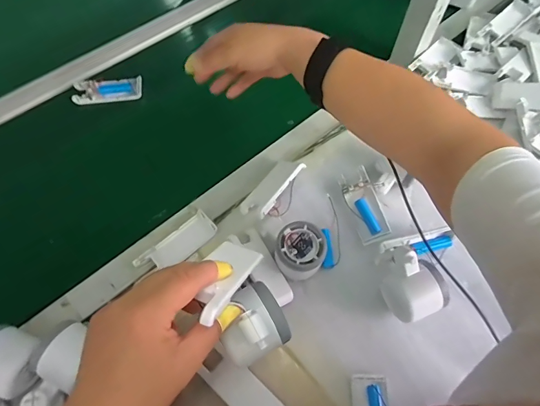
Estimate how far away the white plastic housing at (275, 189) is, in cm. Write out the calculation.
Opposite edges: (291, 162), (245, 214)
Actual size ≈ 9.3 cm
Size in pixels = √((291 − 245)² + (214 − 162)²) = 69 px
Focal length ≈ 370 px
Distance = focal length × actual size ÷ size in pixels = 370 × 9.3 ÷ 69 = 49.9 cm
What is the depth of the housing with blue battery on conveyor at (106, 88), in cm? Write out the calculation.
Opposite edges: (71, 96), (142, 89)
Actual size ≈ 11.5 cm
Size in pixels = √((142 − 71)² + (96 − 89)²) = 71 px
Distance = focal length × actual size ÷ size in pixels = 370 × 11.5 ÷ 71 = 59.9 cm
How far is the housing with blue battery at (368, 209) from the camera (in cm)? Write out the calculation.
Opposite edges: (342, 175), (370, 244)
Actual size ≈ 9.7 cm
Size in pixels = √((370 − 342)² + (244 − 175)²) = 74 px
Distance = focal length × actual size ÷ size in pixels = 370 × 9.7 ÷ 74 = 48.5 cm
